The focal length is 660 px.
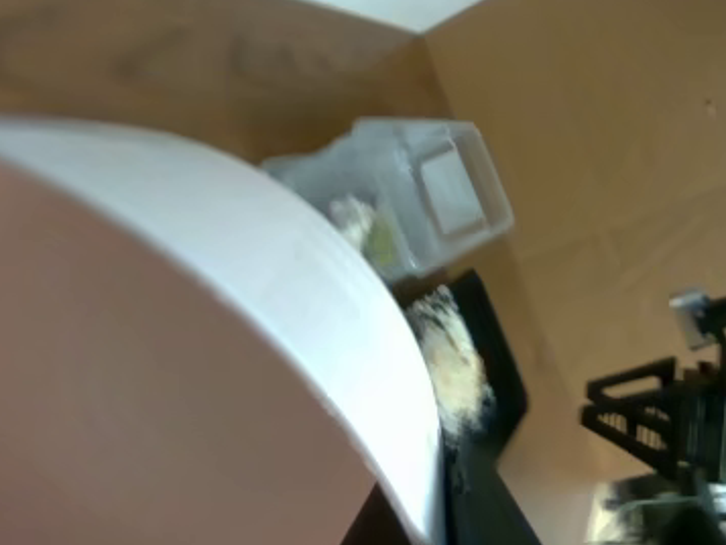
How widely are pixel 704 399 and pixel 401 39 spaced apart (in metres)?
0.728

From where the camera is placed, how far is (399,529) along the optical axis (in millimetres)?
72

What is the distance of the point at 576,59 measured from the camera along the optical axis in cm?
97.1

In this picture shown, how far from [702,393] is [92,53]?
0.481 m

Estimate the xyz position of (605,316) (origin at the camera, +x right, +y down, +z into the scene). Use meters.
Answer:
(0.395, 0.071, 1.044)

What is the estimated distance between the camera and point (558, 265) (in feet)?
3.472

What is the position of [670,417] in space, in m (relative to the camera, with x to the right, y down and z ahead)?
(0.219, 0.104, 0.455)

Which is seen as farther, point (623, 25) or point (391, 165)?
point (623, 25)

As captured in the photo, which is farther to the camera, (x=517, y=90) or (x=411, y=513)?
(x=517, y=90)

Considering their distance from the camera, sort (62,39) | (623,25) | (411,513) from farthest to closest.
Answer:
(623,25)
(62,39)
(411,513)

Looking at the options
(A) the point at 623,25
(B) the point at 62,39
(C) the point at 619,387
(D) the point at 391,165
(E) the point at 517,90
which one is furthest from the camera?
(E) the point at 517,90

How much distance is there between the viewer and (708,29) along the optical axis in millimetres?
883

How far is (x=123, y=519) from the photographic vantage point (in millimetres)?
138

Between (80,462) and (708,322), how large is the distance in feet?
1.468

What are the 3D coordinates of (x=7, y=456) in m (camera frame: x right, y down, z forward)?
(-0.068, 0.035, 0.135)

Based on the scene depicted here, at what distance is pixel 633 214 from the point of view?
98.8 centimetres

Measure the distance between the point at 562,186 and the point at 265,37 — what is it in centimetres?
56.2

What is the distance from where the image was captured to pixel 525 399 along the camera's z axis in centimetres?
79.5

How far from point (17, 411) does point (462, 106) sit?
1.006 metres

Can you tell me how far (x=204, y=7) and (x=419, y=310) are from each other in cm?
36.7

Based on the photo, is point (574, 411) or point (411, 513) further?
point (574, 411)

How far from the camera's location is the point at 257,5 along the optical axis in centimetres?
66.5

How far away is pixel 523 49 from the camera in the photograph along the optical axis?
1.003m
